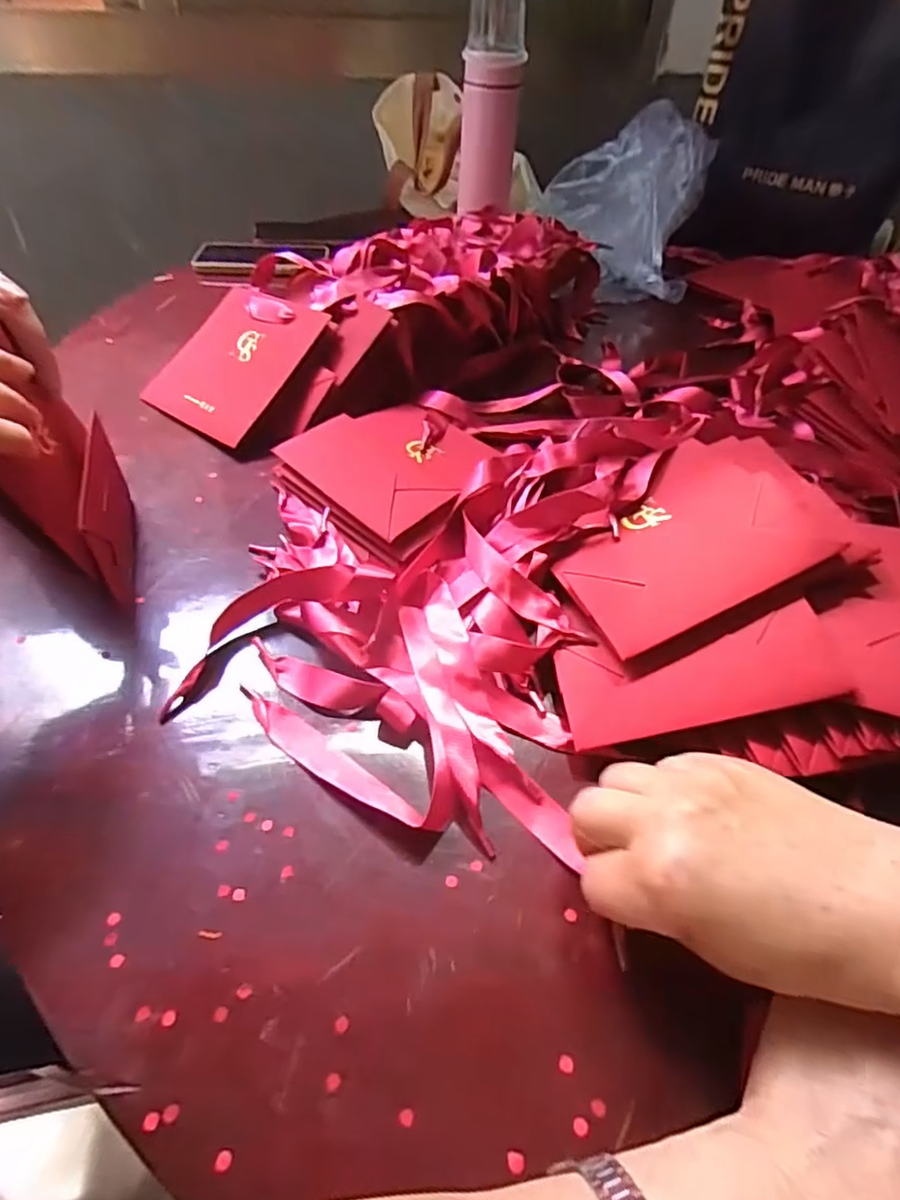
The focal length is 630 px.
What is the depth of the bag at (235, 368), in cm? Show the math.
Endpoints: (282, 300), (185, 426)
Physical span ≈ 13.7 cm
Span in the image = sqrt((282 - 185)^2 + (426 - 300)^2) = 159 px
Depth = focal length * physical span / span in the image = 630 * 13.7 / 159 = 54.3 cm
